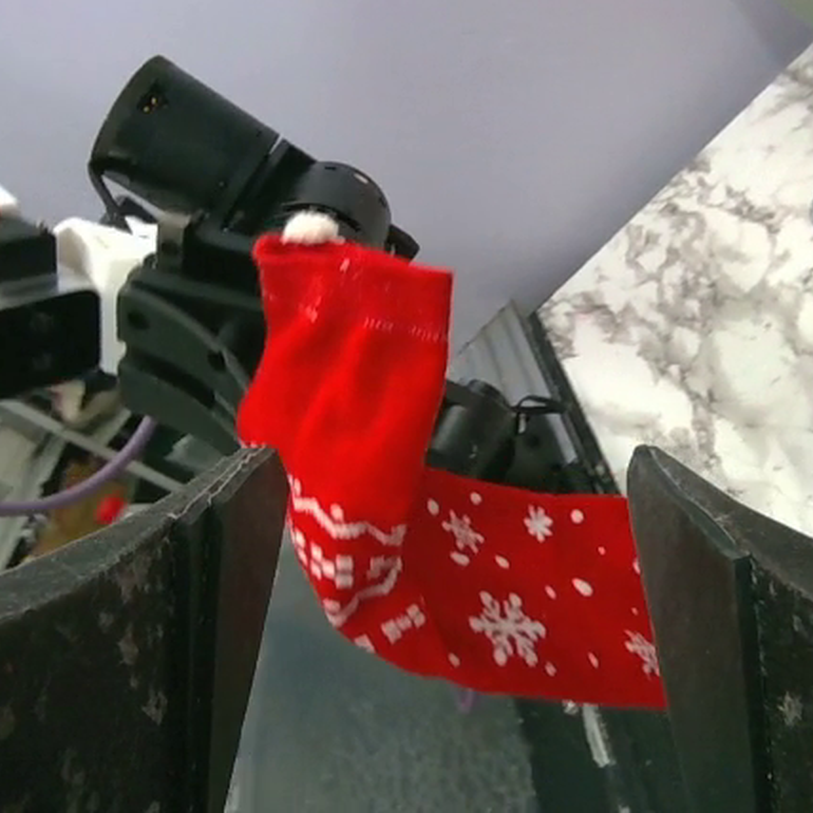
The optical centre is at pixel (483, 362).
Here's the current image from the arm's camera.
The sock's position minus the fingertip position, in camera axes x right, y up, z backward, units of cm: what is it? (-0.1, -4.1, -7.1)
